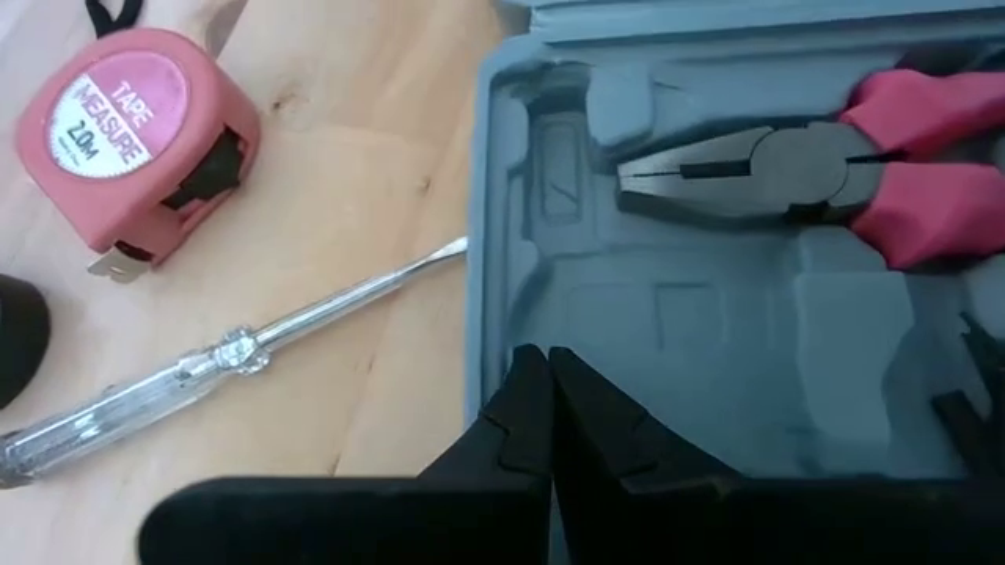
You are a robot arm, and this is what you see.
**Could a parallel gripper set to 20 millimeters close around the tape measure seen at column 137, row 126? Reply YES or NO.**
NO

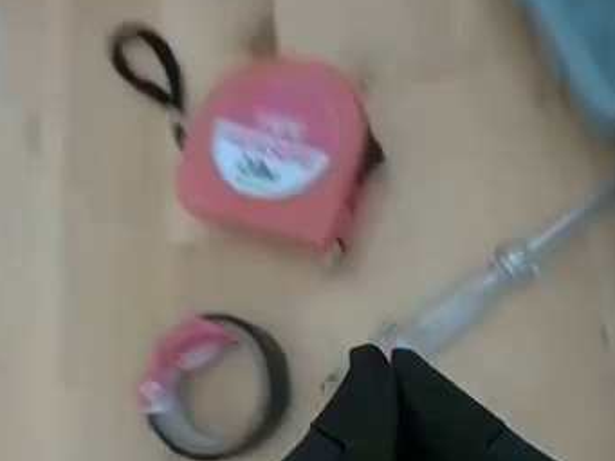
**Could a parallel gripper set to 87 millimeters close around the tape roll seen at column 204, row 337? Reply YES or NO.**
YES

